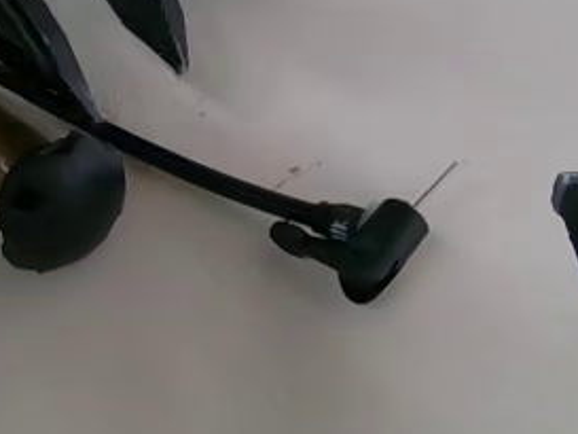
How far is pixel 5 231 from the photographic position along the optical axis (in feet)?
0.78

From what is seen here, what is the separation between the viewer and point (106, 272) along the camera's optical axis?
0.26 meters

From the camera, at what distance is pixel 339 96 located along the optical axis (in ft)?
1.04

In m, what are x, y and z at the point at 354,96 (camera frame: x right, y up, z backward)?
(0.025, 0.046, -0.316)

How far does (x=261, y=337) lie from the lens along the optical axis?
24.9 centimetres

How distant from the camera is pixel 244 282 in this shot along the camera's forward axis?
261 millimetres

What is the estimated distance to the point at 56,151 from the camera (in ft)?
0.78

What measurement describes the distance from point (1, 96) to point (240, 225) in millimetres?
93

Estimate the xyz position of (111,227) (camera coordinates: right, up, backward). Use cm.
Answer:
(-5.5, -0.3, -25.5)

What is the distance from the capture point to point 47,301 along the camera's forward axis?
255 millimetres

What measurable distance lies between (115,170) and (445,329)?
10.9 cm

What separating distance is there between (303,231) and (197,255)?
37mm

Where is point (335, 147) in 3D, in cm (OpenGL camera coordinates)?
(1.6, 2.5, -29.7)

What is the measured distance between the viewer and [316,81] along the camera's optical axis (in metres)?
0.32

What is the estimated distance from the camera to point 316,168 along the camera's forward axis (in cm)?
29.0

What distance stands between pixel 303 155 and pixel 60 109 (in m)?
0.09
